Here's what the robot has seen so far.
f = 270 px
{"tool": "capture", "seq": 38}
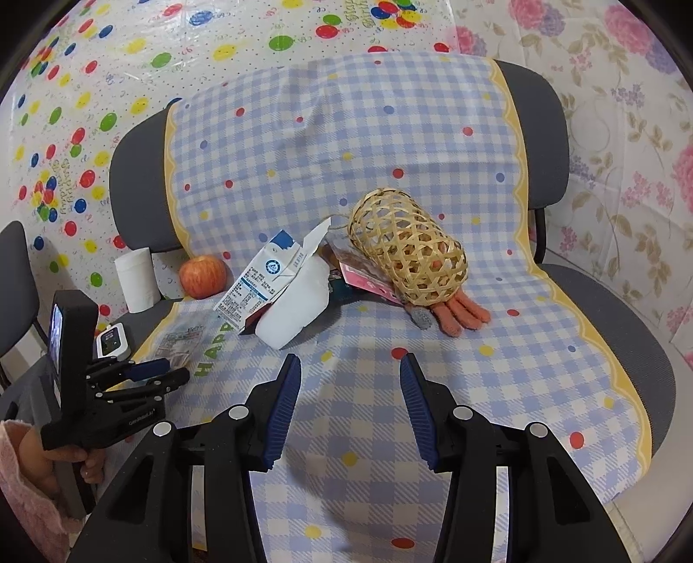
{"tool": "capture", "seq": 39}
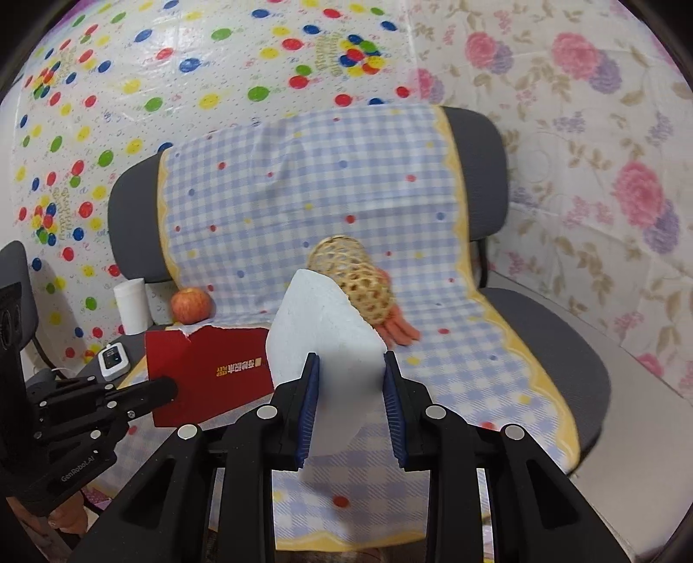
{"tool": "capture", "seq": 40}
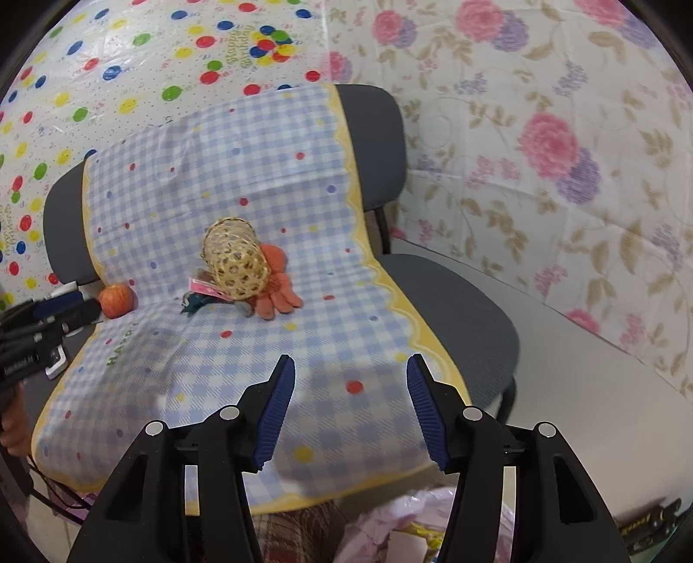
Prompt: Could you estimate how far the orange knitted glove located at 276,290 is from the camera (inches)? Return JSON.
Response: {"estimate_in": 15.3}

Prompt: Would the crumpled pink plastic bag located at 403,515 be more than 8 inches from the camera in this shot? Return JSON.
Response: {"estimate": true}

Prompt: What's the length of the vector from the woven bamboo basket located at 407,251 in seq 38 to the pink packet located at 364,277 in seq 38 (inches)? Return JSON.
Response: {"estimate_in": 2.4}

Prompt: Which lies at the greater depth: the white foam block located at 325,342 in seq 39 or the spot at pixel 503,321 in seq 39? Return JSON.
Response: {"estimate": "spot at pixel 503,321 in seq 39"}

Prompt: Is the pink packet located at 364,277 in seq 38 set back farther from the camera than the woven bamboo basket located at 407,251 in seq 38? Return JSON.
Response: {"estimate": true}

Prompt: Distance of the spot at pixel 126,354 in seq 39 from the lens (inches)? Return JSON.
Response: {"estimate_in": 14.2}

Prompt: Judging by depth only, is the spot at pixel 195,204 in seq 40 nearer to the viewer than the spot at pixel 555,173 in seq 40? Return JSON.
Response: {"estimate": false}

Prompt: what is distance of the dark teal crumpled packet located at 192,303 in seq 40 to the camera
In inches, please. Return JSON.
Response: {"estimate_in": 14.0}

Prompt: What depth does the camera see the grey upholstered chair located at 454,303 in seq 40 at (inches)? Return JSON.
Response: {"estimate_in": 12.7}

